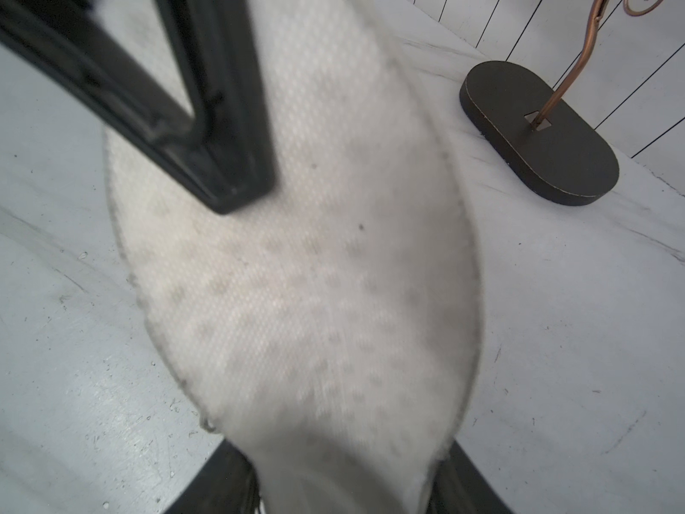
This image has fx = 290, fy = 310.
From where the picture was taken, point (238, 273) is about 6.5 cm away.
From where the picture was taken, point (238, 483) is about 6.8 cm away.
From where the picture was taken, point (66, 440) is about 20.0 cm away.
